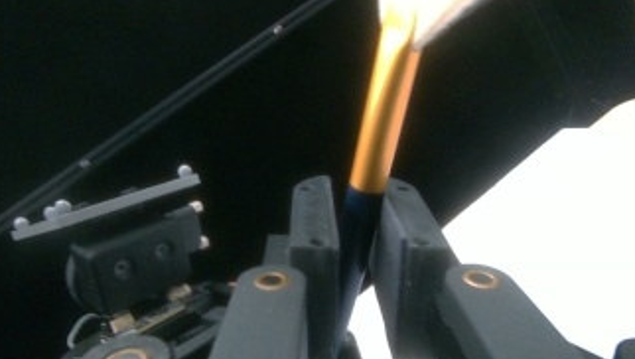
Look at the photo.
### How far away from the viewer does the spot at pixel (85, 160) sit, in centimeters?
89.5 cm.

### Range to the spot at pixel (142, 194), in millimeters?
189 mm.

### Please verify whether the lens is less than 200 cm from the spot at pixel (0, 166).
Yes.

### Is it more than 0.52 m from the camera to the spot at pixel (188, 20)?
Yes.

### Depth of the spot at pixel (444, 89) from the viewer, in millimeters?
1184 mm.

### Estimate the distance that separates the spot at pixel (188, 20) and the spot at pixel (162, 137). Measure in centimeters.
25.6 cm.

